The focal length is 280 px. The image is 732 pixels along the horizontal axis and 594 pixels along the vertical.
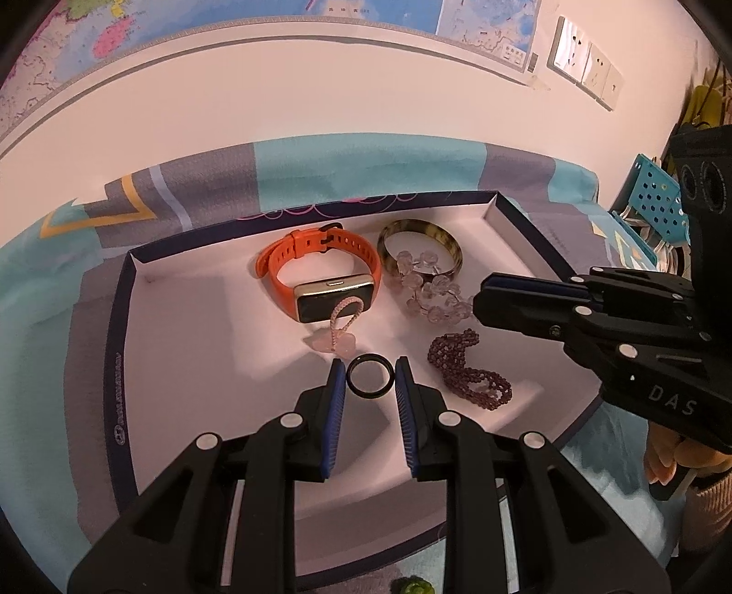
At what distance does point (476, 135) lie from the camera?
27.6 centimetres

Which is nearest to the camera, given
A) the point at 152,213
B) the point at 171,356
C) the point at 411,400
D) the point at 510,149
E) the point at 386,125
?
the point at 411,400

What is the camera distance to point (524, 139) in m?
0.30

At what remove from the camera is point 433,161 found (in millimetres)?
262

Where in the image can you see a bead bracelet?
[435, 293]

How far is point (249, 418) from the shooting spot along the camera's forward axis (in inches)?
4.50

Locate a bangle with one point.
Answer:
(419,245)

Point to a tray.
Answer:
(120, 366)

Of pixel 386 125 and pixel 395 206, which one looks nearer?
pixel 395 206

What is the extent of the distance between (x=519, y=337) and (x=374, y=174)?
0.19 meters

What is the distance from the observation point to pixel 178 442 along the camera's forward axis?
0.320ft

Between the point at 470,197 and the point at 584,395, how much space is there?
0.18m

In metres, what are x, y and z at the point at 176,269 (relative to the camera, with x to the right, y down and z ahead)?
(-0.125, -0.017, 0.151)

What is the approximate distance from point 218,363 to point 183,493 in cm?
8.7

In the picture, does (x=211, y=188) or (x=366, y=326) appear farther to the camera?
(x=211, y=188)

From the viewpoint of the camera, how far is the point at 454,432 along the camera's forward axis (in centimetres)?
7.0

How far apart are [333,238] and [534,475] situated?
16.8cm

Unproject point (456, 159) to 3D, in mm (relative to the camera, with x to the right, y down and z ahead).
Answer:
(96, -148, 270)

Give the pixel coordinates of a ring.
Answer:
(369, 375)

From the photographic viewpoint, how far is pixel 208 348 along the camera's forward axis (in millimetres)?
131

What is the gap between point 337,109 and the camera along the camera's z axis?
207mm

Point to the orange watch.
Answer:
(320, 279)
